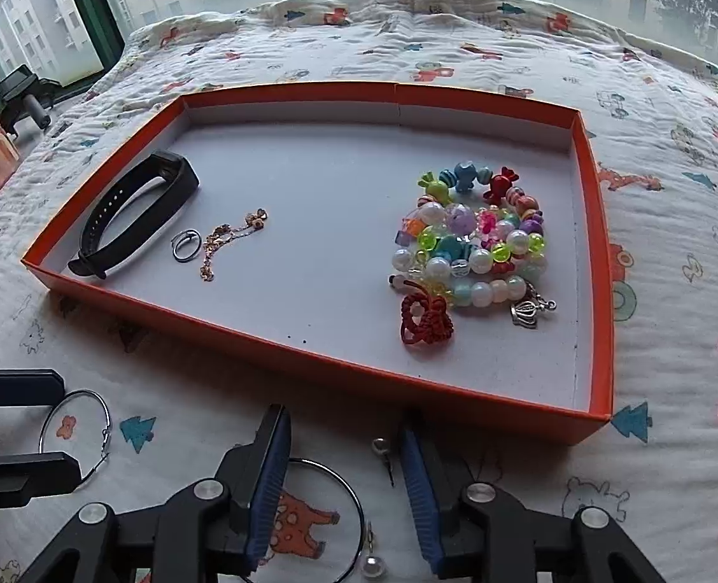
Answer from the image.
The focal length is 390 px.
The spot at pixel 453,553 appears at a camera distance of 5.9 centimeters.
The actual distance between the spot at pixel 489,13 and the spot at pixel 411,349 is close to 42.2 centimeters.
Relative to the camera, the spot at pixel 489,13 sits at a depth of 34.9 centimeters.
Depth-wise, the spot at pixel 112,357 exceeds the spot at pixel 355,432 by 3.2 centimeters.
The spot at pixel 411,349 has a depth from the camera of 14.2 centimeters.
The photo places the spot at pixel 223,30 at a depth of 44.8 centimeters.
